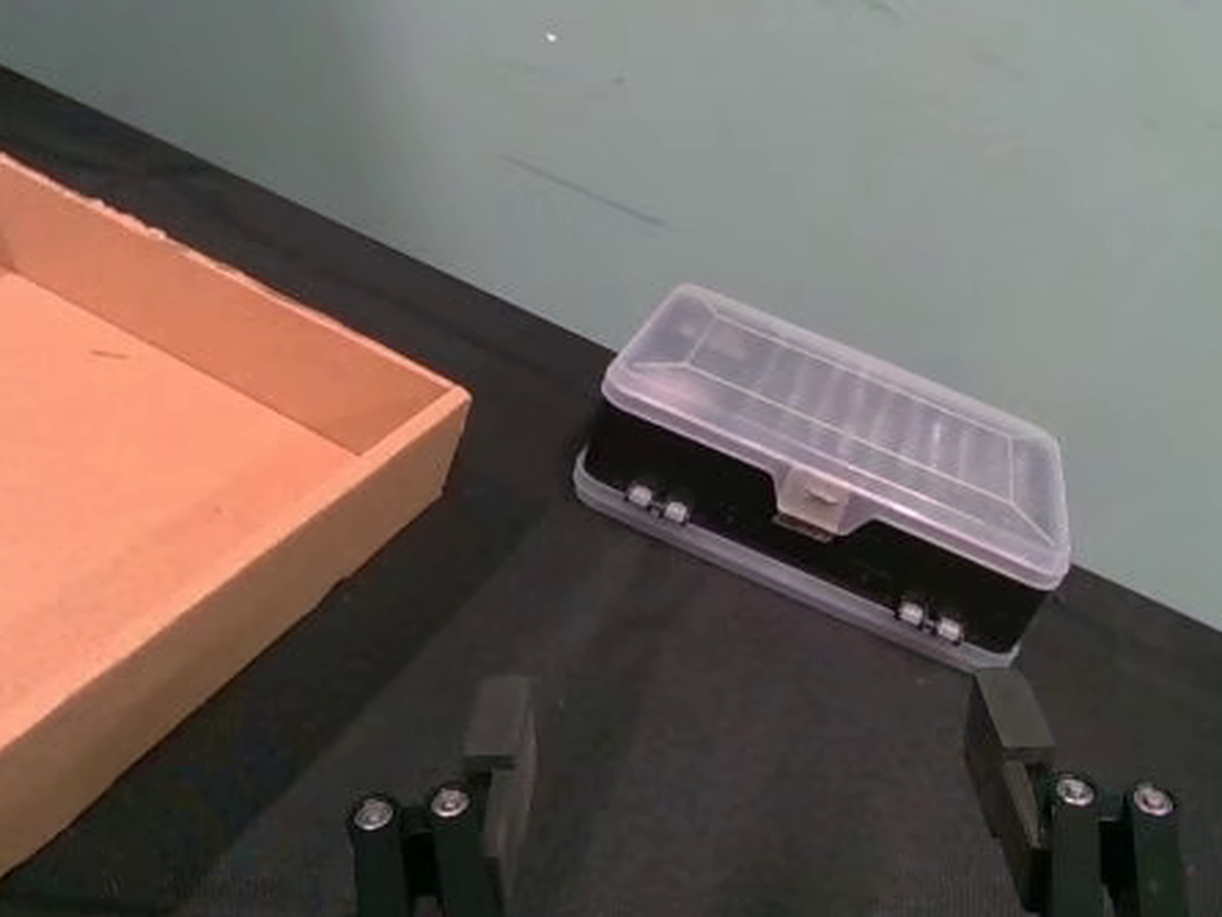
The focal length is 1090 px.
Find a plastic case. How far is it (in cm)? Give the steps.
Pixel: (838, 476)
Edges: (602, 384), (1064, 576)
Apparent span = sqrt((1064 - 602)^2 + (576 - 384)^2) = 500 px
Physical span: about 15.0 cm
Depth = focal length * physical span / apparent span = 1090 * 15.0 / 500 = 32.7 cm
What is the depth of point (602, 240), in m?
0.735
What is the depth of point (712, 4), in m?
0.653
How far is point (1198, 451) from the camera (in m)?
0.645
